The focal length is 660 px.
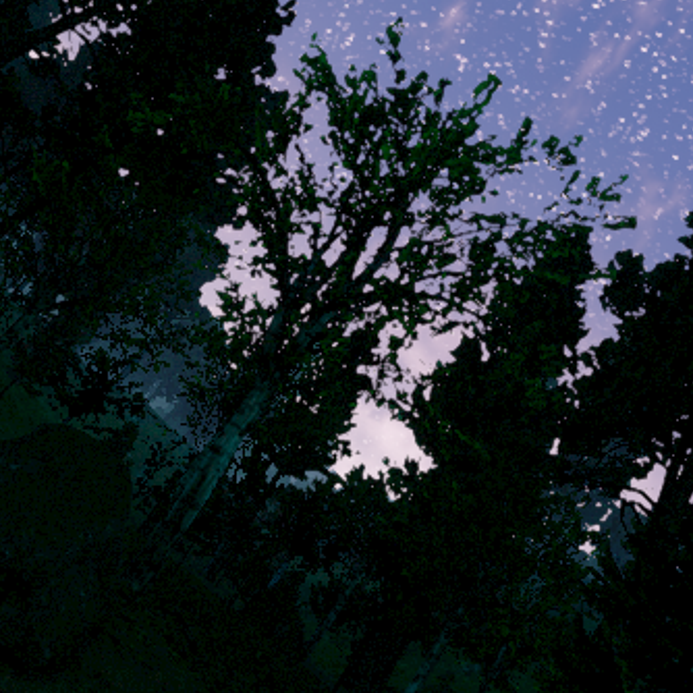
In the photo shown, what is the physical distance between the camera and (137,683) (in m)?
17.6

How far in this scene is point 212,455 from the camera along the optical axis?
2287 centimetres

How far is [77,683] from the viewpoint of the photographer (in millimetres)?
15866

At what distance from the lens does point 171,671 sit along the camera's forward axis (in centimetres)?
1869

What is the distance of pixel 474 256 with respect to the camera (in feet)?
94.8

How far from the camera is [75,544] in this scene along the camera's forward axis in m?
17.2

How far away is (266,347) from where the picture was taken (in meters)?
24.1
